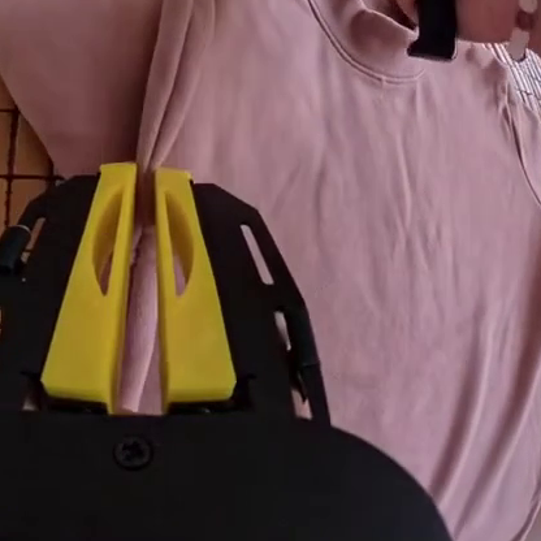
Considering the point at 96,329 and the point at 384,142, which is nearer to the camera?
the point at 96,329

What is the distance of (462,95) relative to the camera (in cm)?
35.4

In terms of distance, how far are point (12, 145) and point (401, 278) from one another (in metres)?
0.276

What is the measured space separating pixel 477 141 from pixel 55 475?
16.67 inches

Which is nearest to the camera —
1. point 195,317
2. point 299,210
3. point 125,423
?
point 125,423

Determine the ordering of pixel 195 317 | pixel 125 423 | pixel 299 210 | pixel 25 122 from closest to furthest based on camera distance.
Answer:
pixel 125 423
pixel 195 317
pixel 25 122
pixel 299 210

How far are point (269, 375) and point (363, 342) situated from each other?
187mm

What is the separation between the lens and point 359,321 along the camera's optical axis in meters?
0.250

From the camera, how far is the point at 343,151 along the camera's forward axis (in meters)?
0.259

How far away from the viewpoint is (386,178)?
277 millimetres

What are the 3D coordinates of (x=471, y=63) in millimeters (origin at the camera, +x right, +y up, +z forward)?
(264, 222, 383)

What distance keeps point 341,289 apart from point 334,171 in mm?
79

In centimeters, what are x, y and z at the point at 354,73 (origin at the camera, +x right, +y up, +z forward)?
(7.8, 15.3, 27.6)

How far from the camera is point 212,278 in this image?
0.285 ft

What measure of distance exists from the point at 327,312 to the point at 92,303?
0.181 m

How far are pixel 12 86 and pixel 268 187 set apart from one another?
6.74 inches

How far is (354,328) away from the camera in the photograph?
0.248 meters

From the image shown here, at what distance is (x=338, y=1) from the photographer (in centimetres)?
27.0

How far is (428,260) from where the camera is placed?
28.8cm

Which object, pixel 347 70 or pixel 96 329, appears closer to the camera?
pixel 96 329

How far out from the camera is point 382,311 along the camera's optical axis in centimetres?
26.0

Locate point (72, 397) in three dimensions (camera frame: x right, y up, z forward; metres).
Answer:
(-0.035, -0.026, 0.062)

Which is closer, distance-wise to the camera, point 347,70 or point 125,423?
point 125,423
